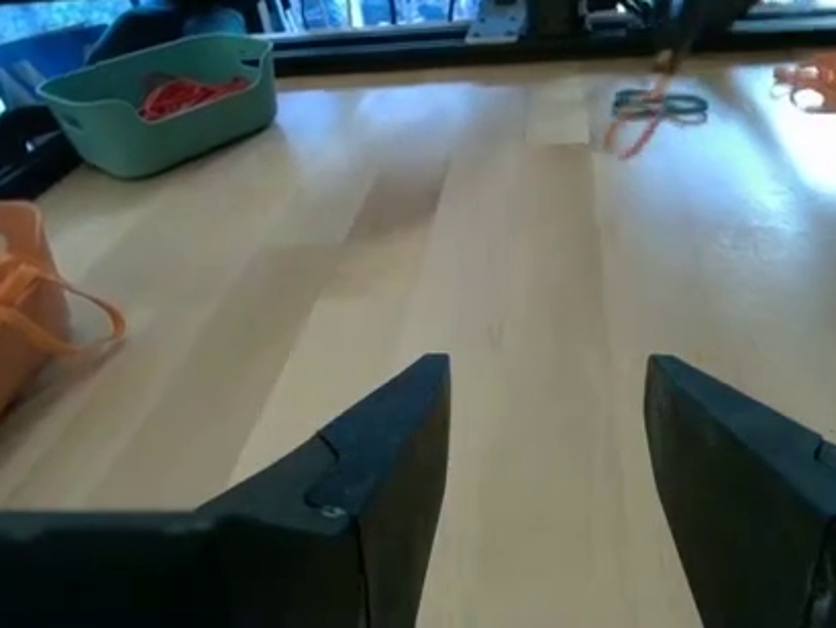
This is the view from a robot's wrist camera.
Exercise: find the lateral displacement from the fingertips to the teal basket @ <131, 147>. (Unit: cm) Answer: Left by 24.9 cm.
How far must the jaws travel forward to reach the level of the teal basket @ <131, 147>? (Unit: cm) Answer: 33.5 cm.
